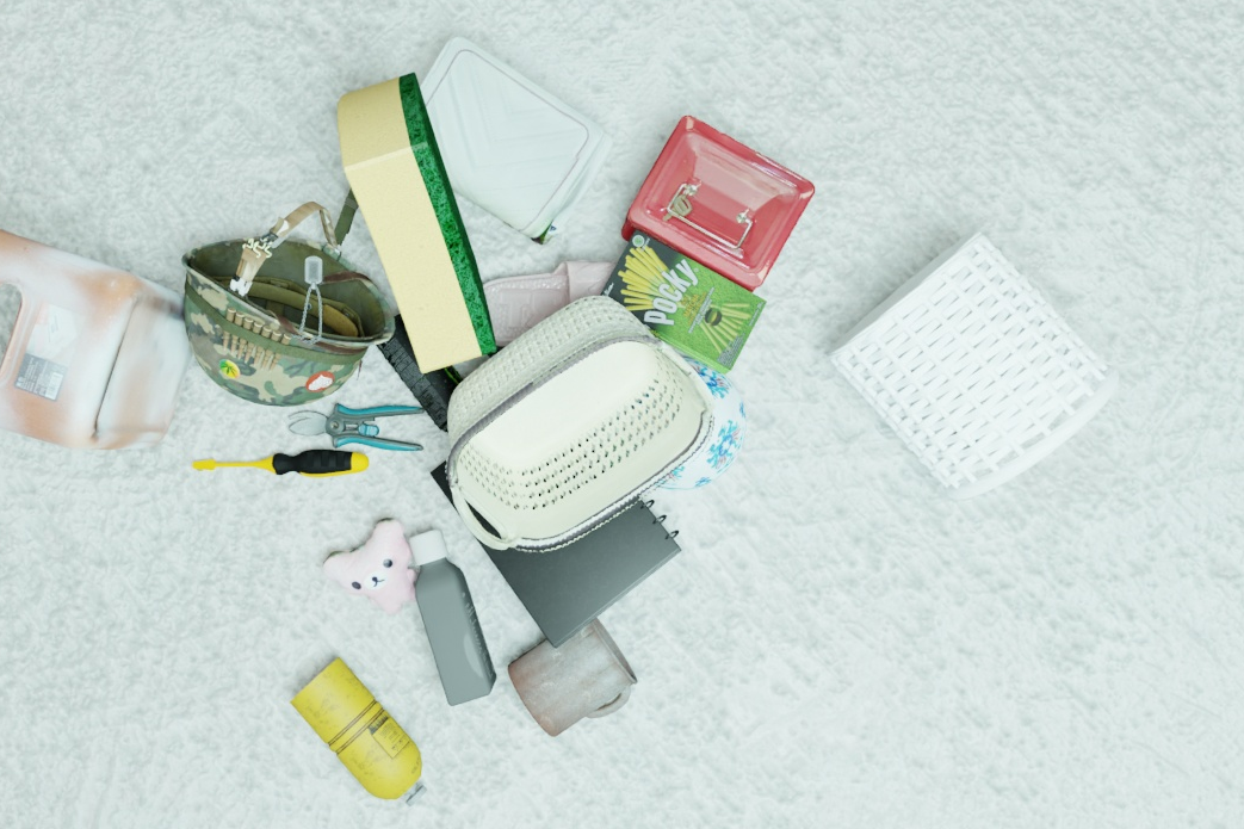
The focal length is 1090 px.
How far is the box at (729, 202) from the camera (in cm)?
112.4
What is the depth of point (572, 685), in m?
1.082
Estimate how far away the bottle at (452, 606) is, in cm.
113.8
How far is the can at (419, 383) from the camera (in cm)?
116.6
